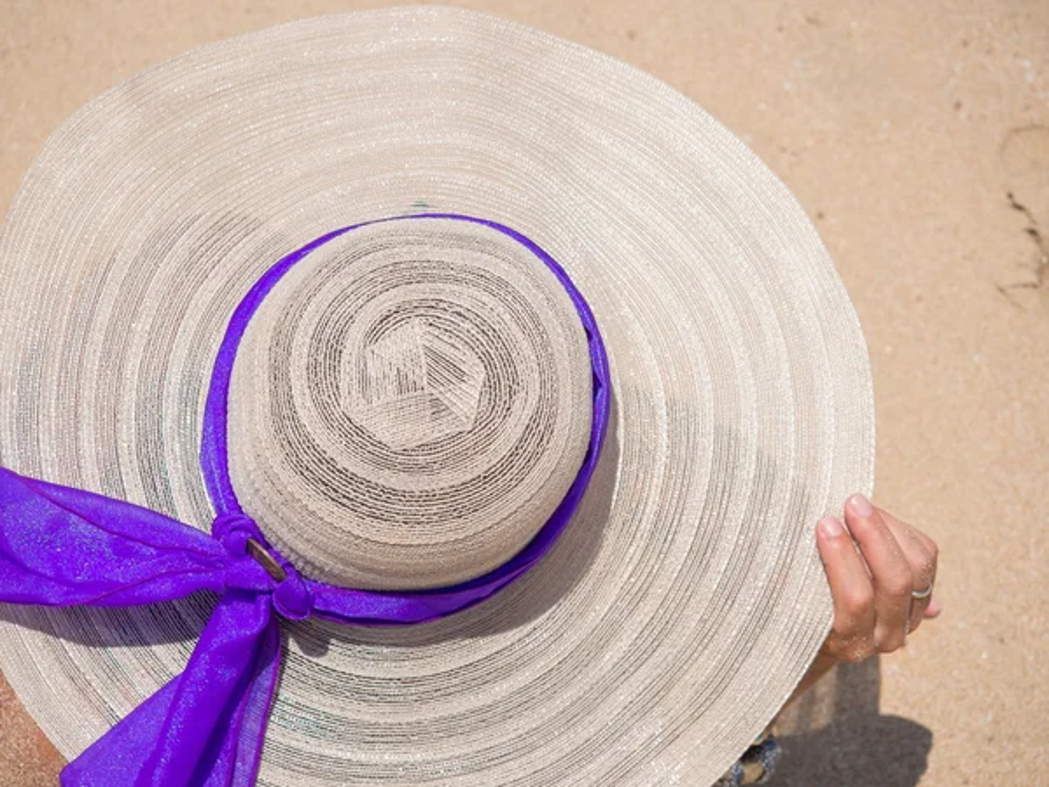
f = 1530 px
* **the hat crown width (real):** 18.0 cm
